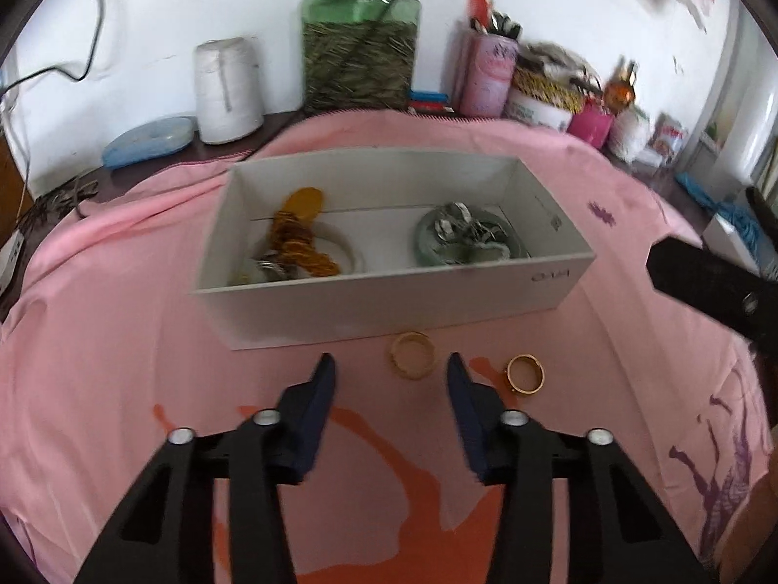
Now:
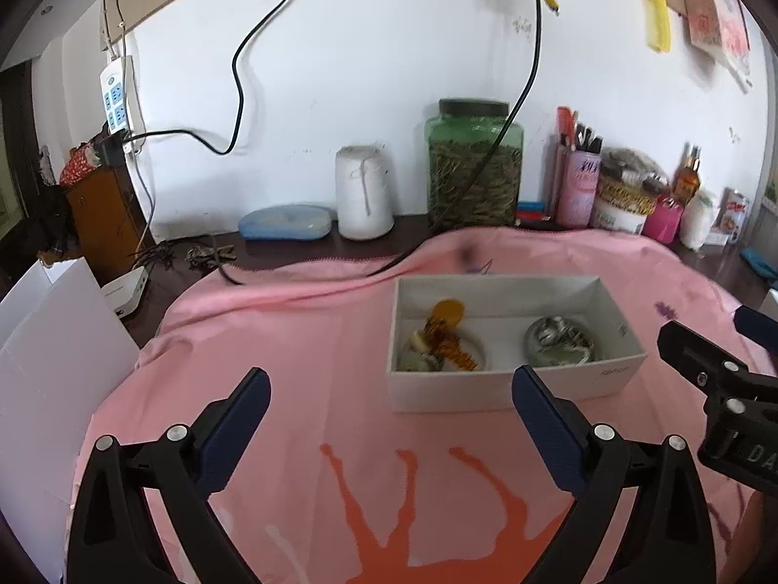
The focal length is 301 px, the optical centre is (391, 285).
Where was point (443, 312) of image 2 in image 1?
[294, 203]
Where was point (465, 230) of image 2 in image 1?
[340, 114]
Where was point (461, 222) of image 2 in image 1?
[338, 108]
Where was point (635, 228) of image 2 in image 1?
[558, 125]
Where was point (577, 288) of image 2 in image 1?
[487, 170]
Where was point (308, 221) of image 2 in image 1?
[169, 132]
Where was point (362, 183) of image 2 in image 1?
[220, 76]
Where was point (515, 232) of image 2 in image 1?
[406, 115]
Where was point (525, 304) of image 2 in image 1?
[415, 189]
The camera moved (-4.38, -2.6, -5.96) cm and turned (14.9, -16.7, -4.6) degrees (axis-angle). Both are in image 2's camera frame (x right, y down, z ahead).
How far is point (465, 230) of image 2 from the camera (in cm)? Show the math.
Same point in image 1: (340, 114)
Lens distortion: too large to triangulate
Depth ≈ 32.4 cm
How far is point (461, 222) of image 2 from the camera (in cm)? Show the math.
Same point in image 1: (338, 108)
Lens distortion: too large to triangulate
Depth ≈ 36.0 cm
